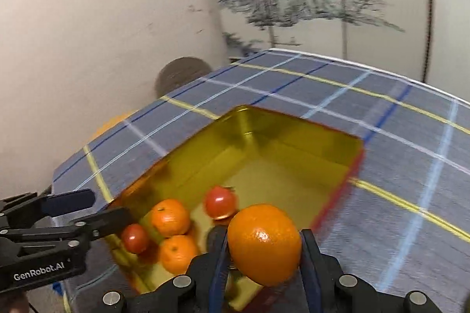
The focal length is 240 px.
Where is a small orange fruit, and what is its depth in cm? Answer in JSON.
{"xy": [264, 239], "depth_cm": 9.9}
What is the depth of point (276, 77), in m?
0.488
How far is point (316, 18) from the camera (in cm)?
101.2
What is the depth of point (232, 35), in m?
1.520
